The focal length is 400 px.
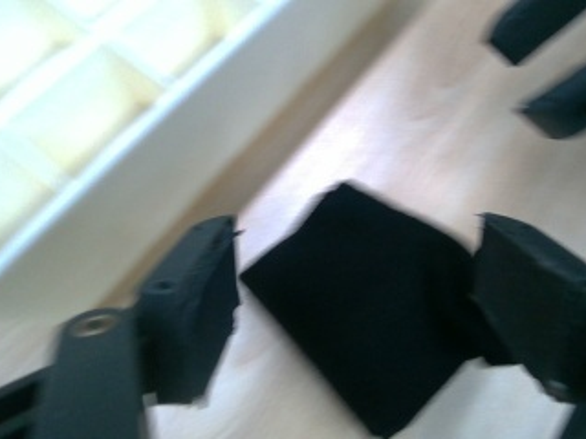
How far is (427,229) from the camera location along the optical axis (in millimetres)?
192

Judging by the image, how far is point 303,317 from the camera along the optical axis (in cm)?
18.1

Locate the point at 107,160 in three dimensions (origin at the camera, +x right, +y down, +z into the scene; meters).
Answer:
(-0.056, -0.018, 0.122)

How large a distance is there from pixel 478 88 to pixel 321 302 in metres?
0.152

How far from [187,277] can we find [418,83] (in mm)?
195

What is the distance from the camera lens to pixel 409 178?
204mm

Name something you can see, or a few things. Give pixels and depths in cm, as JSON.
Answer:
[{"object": "cloth", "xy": [368, 302], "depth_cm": 18.2}, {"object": "box wall", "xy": [140, 156], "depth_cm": 13.4}]

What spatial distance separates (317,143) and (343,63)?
55mm

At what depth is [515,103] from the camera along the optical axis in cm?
21.8

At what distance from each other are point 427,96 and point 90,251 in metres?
0.185

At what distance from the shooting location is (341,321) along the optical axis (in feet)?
0.589

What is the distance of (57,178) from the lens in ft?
0.667

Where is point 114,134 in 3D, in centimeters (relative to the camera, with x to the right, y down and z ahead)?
(-9.3, -4.5, 21.3)

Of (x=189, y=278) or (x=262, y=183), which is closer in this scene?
(x=189, y=278)

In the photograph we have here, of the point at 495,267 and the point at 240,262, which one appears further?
the point at 240,262

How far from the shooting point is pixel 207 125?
0.518ft

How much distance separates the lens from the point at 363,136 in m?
0.213

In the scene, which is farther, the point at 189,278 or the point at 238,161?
the point at 238,161
